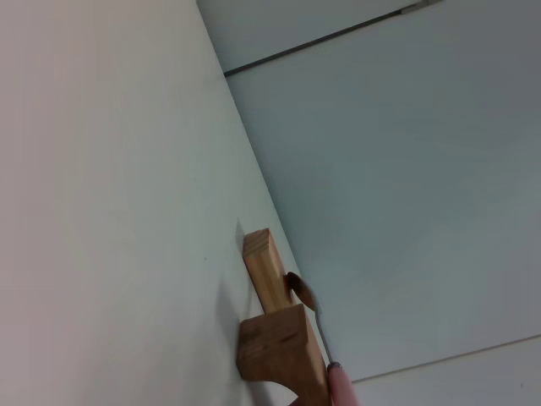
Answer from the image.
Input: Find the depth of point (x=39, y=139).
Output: Estimated at 11.2 cm.
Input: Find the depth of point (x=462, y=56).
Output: Estimated at 45.6 cm.
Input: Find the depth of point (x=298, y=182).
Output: Estimated at 51.0 cm.
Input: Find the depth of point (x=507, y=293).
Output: Estimated at 56.7 cm.
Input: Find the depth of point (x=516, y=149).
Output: Estimated at 49.1 cm.
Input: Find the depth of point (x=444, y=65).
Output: Estimated at 45.9 cm.
